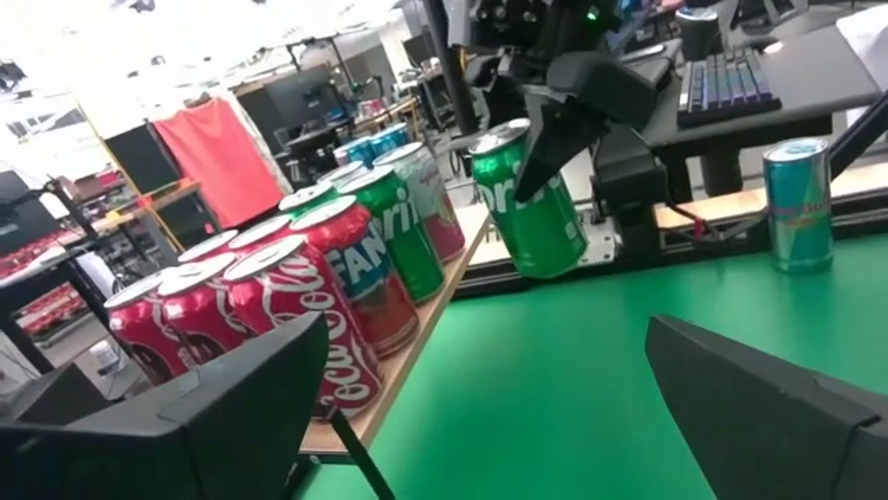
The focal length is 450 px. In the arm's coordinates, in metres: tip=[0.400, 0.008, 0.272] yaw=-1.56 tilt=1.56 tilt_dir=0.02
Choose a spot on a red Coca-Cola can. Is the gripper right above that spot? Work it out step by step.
Red Coca-Cola can: pixel (282, 278)
Spot straight below the gripper: below the picture
Offset right in the picture: about -0.119 m
Offset up in the picture: about 0.147 m
Picture right, in the arm's axes = (cos(yaw), sin(yaw)) = (cos(-1.56), sin(-1.56)) = (0.011, -1.000)
Picture up, in the arm's axes = (-sin(yaw), cos(yaw)) = (1.000, 0.011)
Move = offset right * picture right + offset up * picture up = -0.119 * (0.011, -1.000) + 0.147 * (1.000, 0.011) = (0.146, 0.121) m
Goal = tip + move = (0.400, 0.008) + (0.146, 0.121) = (0.546, 0.129) m
Length of the move = sqrt(0.146^2 + 0.121^2) = 0.190 m
Lined up (within 0.02 m)? 0.190 >= 0.02, so no
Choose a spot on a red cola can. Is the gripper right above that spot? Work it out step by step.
Red cola can: pixel (199, 311)
Spot straight below the gripper: below the picture
Offset right in the picture: about -0.192 m
Offset up in the picture: about 0.164 m
Picture right, in the arm's axes = (cos(yaw), sin(yaw)) = (cos(-1.56), sin(-1.56)) = (0.011, -1.000)
Picture up, in the arm's axes = (-sin(yaw), cos(yaw)) = (1.000, 0.011)
Move = offset right * picture right + offset up * picture up = -0.192 * (0.011, -1.000) + 0.164 * (1.000, 0.011) = (0.162, 0.194) m
Goal = tip + move = (0.400, 0.008) + (0.162, 0.194) = (0.562, 0.202) m
Length of the move = sqrt(0.162^2 + 0.194^2) = 0.253 m
Lined up (within 0.02 m)? 0.253 >= 0.02, so no
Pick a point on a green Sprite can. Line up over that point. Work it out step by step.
Green Sprite can: pixel (541, 231)
Spot straight below the gripper: below the picture
Offset right in the picture: about 0.042 m
Offset up in the picture: about 0.242 m
Picture right, in the arm's axes = (cos(yaw), sin(yaw)) = (cos(-1.56), sin(-1.56)) = (0.011, -1.000)
Picture up, in the arm's axes = (-sin(yaw), cos(yaw)) = (1.000, 0.011)
Move = offset right * picture right + offset up * picture up = 0.042 * (0.011, -1.000) + 0.242 * (1.000, 0.011) = (0.242, -0.039) m
Goal = tip + move = (0.400, 0.008) + (0.242, -0.039) = (0.642, -0.031) m
Length of the move = sqrt(0.242^2 + (-0.039)^2) = 0.245 m
Already lined up (within 0.02 m)? 0.245 >= 0.02, so no
